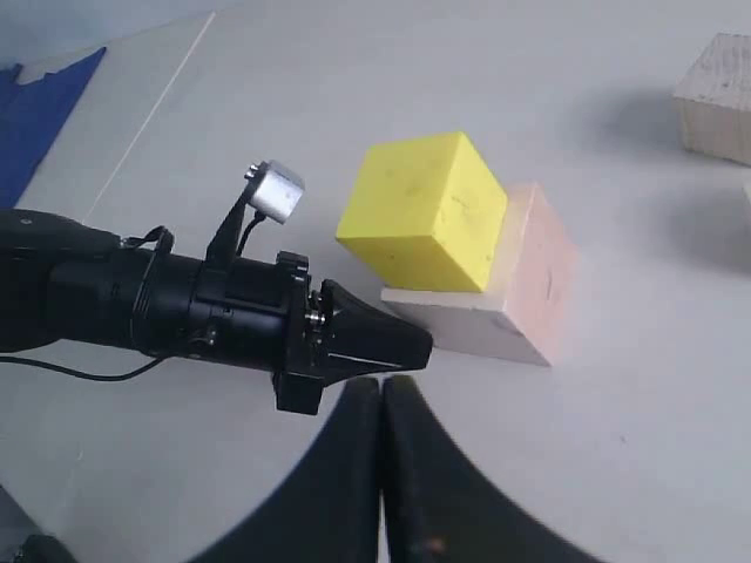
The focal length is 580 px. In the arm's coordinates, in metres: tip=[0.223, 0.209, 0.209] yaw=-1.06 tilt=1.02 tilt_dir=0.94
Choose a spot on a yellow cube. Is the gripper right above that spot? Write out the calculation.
Yellow cube: pixel (426, 210)
Spot straight below the gripper: (630, 531)
Gap right in the image ≈ -0.038 m
Gap up in the image ≈ 0.130 m
Image right, in the arm's axes = (cos(yaw), sin(yaw)) = (cos(-1.06), sin(-1.06)) = (0.489, -0.872)
Image up, in the arm's axes = (-sin(yaw), cos(yaw)) = (0.872, 0.489)
Move = gap right × image right + gap up × image up = -0.038 × (0.489, -0.872) + 0.130 × (0.872, 0.489) = (0.095, 0.097) m
Target = tip + move = (0.223, 0.209) + (0.095, 0.097) = (0.318, 0.306) m
Length of the move = √(0.095² + 0.097²) = 0.136 m
Lined up (within 0.02 m)? 0.136 ≥ 0.02, so no
